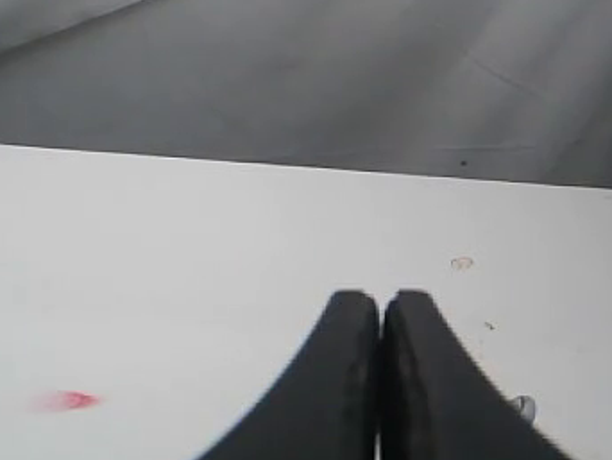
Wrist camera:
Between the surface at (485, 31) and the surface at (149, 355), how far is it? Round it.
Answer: 56 cm.
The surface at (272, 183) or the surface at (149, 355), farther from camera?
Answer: The surface at (272, 183).
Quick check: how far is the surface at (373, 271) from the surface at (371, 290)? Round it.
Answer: 2 cm.
